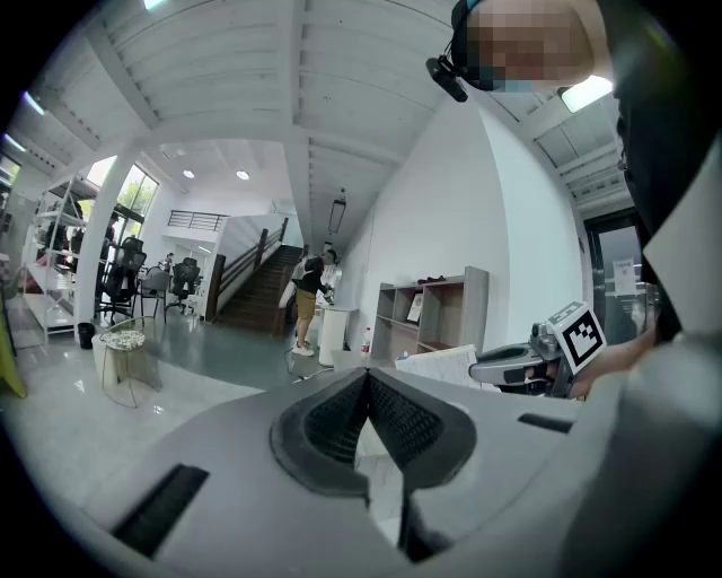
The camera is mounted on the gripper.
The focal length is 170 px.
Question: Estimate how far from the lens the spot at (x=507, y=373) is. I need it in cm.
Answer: 16.5 centimetres.

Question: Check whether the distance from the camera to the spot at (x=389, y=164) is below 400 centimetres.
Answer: Yep.

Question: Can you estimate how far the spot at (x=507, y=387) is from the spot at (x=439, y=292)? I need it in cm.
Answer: 64.9 centimetres.

